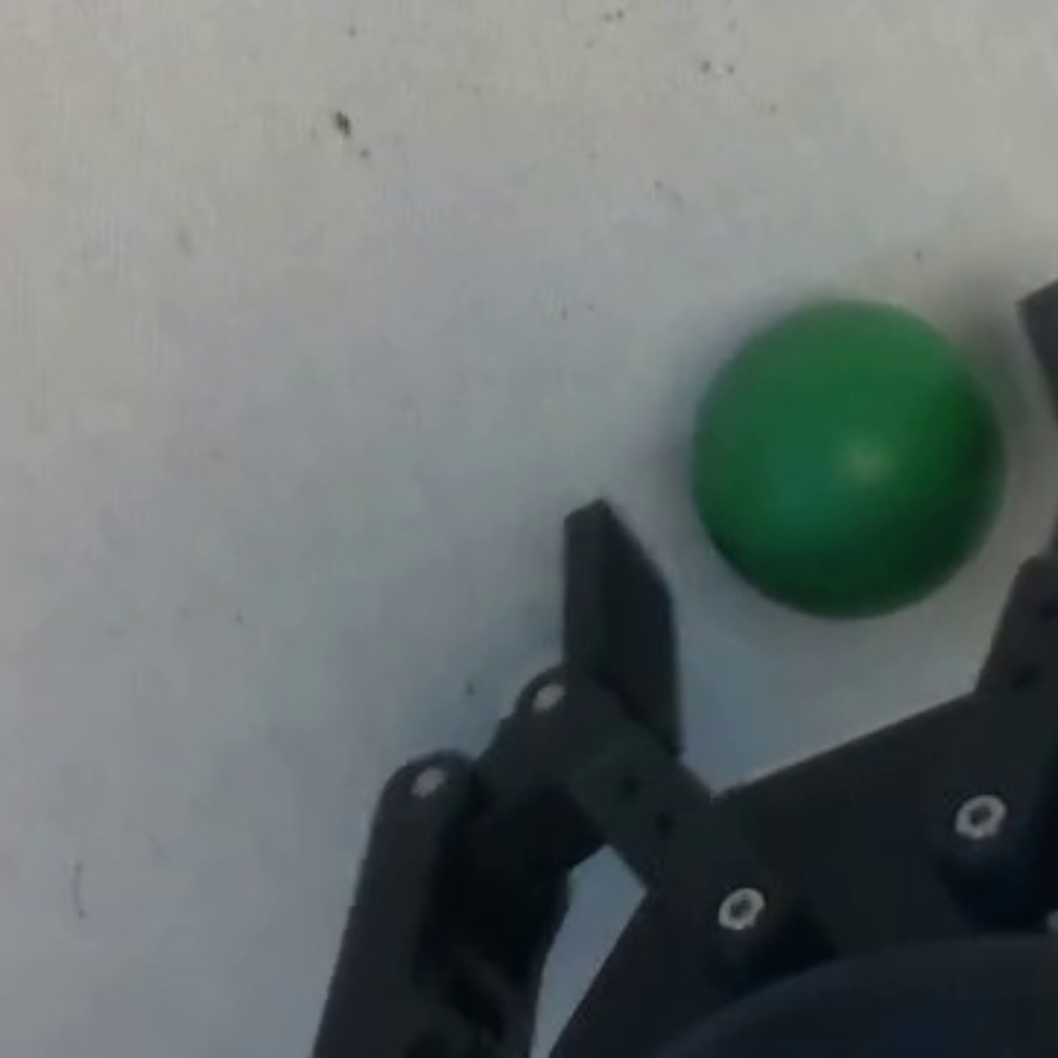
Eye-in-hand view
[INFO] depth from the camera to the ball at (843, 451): 23.1 centimeters
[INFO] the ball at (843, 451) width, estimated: 4.2 centimeters
